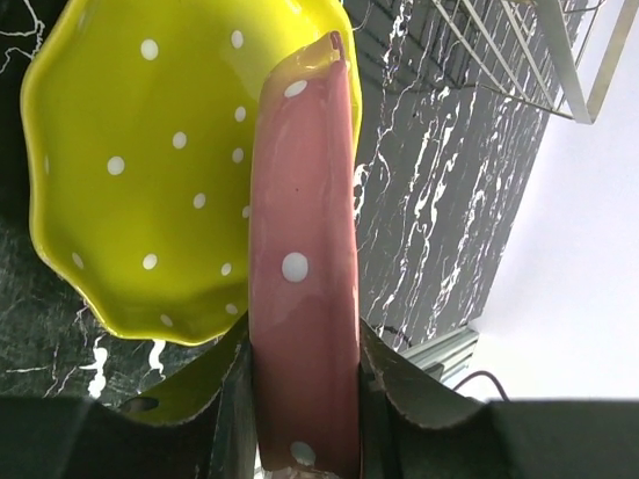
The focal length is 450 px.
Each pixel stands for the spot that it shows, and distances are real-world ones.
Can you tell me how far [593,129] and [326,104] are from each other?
81.5cm

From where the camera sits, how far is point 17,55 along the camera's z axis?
0.496 ft

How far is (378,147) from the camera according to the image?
362mm

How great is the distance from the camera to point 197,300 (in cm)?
23.6

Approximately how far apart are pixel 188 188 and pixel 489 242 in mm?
621

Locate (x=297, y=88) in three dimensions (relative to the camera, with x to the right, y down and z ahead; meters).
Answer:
(-0.006, -0.038, 0.115)

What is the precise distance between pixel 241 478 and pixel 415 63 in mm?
340

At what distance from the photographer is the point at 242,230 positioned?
25.1 cm

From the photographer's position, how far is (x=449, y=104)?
443 mm

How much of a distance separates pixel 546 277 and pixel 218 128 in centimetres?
75.1

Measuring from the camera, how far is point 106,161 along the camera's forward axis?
0.579 ft

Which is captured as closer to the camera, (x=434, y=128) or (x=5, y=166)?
(x=5, y=166)

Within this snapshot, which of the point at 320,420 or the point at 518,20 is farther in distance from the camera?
the point at 518,20

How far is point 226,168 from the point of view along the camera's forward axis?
0.23m

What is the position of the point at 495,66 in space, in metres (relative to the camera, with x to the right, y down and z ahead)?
(0.195, -0.192, 0.506)

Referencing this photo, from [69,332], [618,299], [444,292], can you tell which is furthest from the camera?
[618,299]

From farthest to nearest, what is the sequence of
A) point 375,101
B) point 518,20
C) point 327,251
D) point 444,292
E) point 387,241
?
point 444,292, point 518,20, point 387,241, point 375,101, point 327,251

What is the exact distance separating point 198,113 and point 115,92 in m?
0.04

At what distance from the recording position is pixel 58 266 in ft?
0.53

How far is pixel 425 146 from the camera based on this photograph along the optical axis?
42.8cm

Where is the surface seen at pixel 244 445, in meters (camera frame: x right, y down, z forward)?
(-0.019, 0.051, 0.109)

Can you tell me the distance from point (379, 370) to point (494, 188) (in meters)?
0.62

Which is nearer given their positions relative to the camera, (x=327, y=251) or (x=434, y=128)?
(x=327, y=251)
